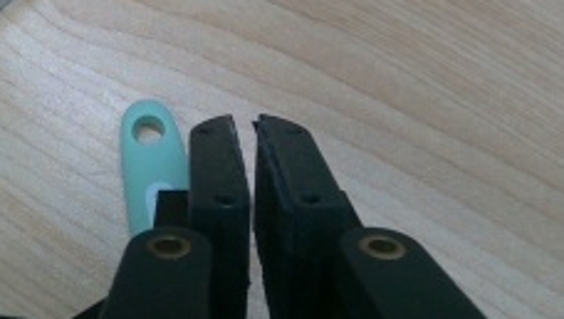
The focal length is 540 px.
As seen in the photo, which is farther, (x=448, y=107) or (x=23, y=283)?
(x=448, y=107)

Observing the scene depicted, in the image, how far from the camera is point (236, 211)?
7.7cm

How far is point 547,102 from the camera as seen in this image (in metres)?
0.160

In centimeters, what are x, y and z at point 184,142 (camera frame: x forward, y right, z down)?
(13.9, -2.6, -0.5)

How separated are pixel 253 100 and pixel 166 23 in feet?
0.108

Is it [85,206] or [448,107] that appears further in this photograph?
[448,107]

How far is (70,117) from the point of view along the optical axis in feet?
0.443

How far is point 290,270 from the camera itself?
0.079 meters

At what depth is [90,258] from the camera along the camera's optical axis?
0.127m

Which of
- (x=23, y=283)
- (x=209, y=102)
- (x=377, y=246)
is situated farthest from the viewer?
(x=209, y=102)

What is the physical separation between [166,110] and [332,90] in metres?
0.046

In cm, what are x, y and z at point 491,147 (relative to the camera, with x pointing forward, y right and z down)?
(15.3, 5.5, -0.4)

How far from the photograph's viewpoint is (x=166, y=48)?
5.69 inches

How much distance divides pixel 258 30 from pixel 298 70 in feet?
0.052

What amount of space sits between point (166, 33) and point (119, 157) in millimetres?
38

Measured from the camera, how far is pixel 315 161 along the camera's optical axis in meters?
0.089

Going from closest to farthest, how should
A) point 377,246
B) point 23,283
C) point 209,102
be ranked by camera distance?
point 377,246, point 23,283, point 209,102

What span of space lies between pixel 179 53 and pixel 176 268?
91mm

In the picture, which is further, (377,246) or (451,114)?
(451,114)

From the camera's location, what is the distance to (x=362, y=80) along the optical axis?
15.2cm

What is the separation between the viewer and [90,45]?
0.141 m

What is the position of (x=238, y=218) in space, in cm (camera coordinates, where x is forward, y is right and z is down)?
(7.7, -0.6, 0.8)

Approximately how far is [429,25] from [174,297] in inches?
4.93
